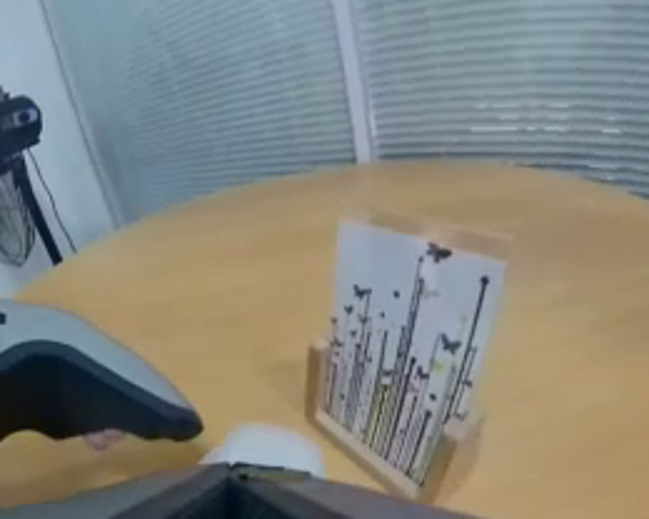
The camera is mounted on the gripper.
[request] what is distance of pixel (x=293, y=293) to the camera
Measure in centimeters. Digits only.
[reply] 39.7
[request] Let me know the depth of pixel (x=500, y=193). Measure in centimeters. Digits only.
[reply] 59.9
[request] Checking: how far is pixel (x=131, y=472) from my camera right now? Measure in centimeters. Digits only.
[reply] 20.5
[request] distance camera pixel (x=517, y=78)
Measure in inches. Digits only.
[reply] 27.3
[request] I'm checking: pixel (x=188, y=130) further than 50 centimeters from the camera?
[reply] Yes.
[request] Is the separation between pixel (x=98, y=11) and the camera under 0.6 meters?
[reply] No.
